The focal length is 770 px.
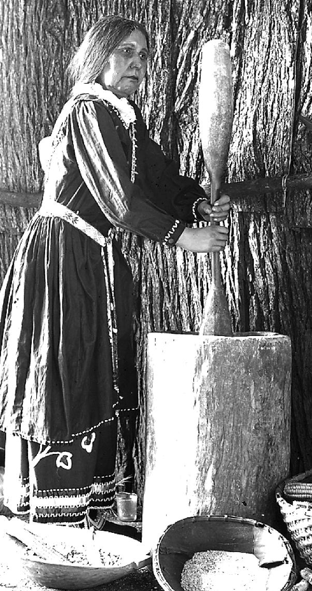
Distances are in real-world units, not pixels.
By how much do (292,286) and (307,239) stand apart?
0.17m

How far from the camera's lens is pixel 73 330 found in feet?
7.90

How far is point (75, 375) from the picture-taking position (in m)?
2.40

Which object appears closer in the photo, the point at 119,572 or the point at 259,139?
the point at 119,572

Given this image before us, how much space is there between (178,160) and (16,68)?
2.84 ft

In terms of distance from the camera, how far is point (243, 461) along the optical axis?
7.27ft

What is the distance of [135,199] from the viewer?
232 cm

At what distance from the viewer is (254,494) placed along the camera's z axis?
7.35 ft

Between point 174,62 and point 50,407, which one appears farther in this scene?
point 174,62

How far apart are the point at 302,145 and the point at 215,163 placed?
1.59 feet

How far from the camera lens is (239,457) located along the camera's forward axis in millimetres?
2211

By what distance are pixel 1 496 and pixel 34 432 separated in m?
0.80

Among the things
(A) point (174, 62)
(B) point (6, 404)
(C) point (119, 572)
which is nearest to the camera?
(C) point (119, 572)

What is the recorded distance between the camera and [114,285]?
2.56 m

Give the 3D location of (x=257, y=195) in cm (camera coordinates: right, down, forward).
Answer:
(36, -36, 275)

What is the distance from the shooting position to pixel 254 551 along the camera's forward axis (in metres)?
2.16

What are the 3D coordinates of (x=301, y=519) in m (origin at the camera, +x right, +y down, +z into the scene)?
(0.40, 0.61, 2.11)

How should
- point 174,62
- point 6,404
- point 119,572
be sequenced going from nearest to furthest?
point 119,572
point 6,404
point 174,62

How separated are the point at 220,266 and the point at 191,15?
1.04 meters

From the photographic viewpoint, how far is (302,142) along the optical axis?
2.71 m

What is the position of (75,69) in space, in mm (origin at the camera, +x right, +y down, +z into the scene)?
(-275, -767, 2609)

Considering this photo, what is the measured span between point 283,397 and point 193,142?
1109 mm

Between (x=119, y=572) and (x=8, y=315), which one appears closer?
(x=119, y=572)
